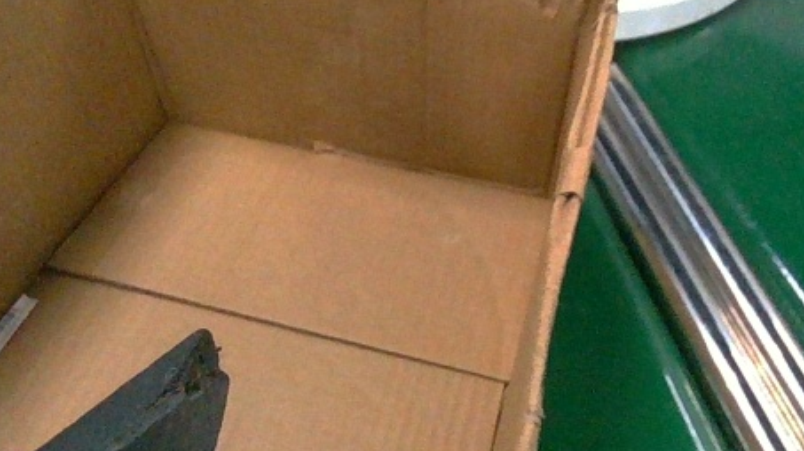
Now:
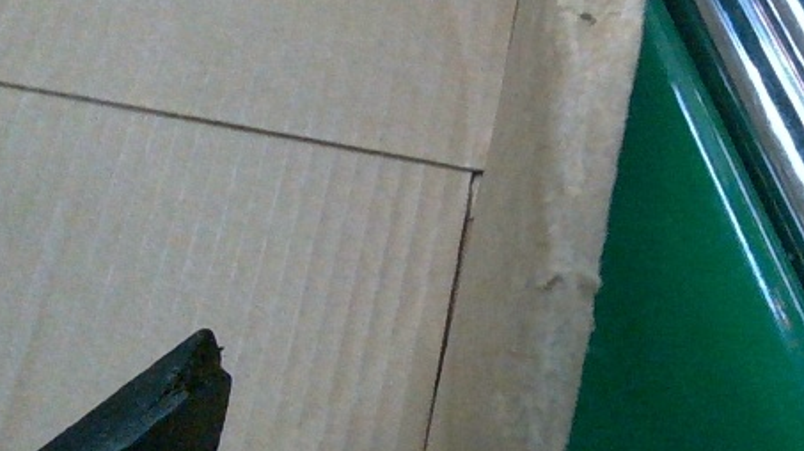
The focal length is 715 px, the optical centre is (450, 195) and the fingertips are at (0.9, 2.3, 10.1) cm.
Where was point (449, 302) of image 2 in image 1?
out of view
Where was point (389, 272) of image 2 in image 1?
[450, 441]
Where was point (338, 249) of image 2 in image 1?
[418, 424]
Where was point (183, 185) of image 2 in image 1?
[325, 379]
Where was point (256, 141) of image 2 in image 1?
[371, 355]
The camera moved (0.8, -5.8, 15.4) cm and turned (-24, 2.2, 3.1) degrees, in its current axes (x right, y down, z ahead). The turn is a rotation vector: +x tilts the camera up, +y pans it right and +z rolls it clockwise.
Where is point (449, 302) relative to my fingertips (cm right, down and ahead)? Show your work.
In image 1: out of view, so can't triangulate
Estimated depth: about 22.9 cm
Right of the camera = (x - centre x) * depth / focal length = (449 - 450) * 22.9 / 715 = 0.0 cm
Down from the camera = (y - centre y) * depth / focal length = (302 - 195) * 22.9 / 715 = 3.4 cm
From the fingertips = (right, down, depth) - fingertips = (0.0, 3.4, 22.9) - (0.9, 2.3, 10.1) = (-0.9, 1.1, 12.8) cm
Between the fingers? no
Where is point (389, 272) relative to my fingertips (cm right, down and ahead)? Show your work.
In image 1: (450, 441)
Lens distortion: small
With the camera's turn undone = (450, 441) rotated by (24, -2.2, -3.1) degrees = (428, 133)
Shift in y = 133 - 272 = -139 px
Pixels from centre = 133 - 195 = -62 px
Depth = (focal length * move down - pixels from centre * move ahead) / shift = (715 * (-5.8) - (-62) * 15.4) / (-139) = (-4147 - (-954.8)) / (-139) = -3192.2 / (-139) = 23.0 cm
Right of the camera = (x - centre x) * depth / focal length = (389 - 450) * 23.0 / 715 = -2.0 cm
Down from the camera = (y - centre y) * depth / focal length = (272 - 195) * 23.0 / 715 = 2.5 cm
From the fingertips = (right, down, depth) - fingertips = (-2.0, 2.5, 23.0) - (0.9, 2.3, 10.1) = (-2.9, 0.2, 12.9) cm
Between the fingers? no
